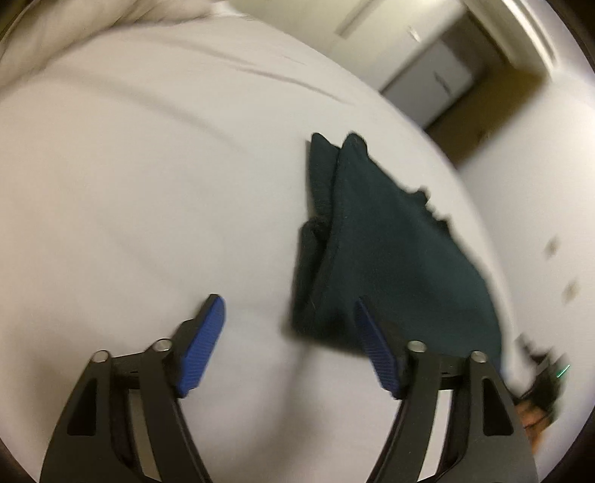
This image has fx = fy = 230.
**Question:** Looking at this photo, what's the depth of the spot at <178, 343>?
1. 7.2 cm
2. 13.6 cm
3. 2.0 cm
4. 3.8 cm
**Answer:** 1. 7.2 cm

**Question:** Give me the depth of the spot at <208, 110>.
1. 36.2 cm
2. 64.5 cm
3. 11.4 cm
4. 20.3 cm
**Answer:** 4. 20.3 cm

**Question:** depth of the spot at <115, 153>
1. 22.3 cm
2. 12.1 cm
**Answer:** 2. 12.1 cm

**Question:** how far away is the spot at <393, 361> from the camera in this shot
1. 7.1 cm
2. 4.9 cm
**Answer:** 1. 7.1 cm

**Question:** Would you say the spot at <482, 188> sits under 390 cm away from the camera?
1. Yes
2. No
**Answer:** 1. Yes

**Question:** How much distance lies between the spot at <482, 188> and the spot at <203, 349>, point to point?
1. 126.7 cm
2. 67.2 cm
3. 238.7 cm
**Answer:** 3. 238.7 cm

